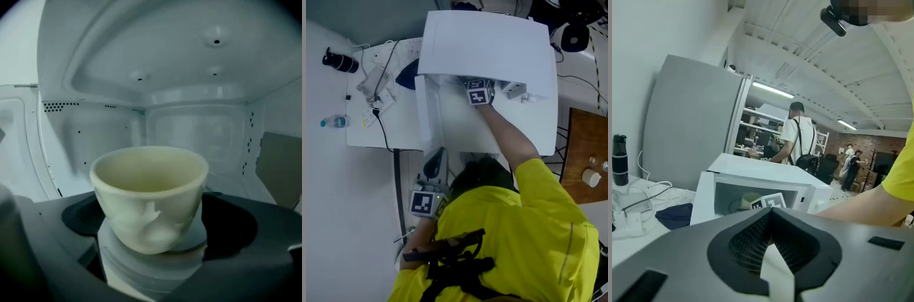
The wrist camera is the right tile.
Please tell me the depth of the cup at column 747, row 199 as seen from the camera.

I'd estimate 42.9 centimetres.

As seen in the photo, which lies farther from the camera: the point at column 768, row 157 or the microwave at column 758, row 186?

I think the point at column 768, row 157.

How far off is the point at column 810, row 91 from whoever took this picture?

Its depth is about 298.1 centimetres.

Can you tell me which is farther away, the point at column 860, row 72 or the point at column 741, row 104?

The point at column 860, row 72 is farther.

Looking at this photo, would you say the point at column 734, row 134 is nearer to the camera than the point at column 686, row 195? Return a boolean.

false

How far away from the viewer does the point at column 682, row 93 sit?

Close to 51.2 centimetres.

